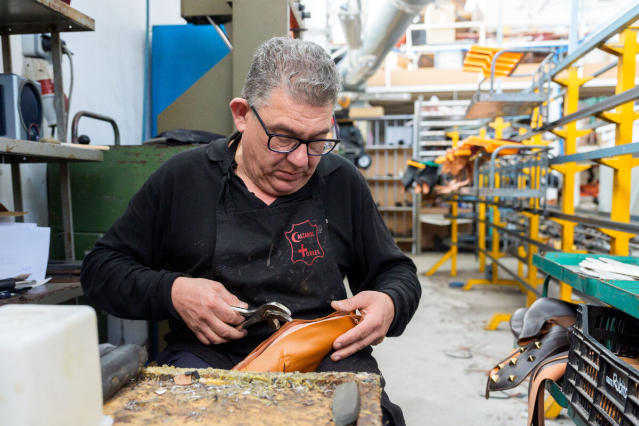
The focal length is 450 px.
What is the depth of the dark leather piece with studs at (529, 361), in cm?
121.8
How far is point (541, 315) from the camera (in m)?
1.302
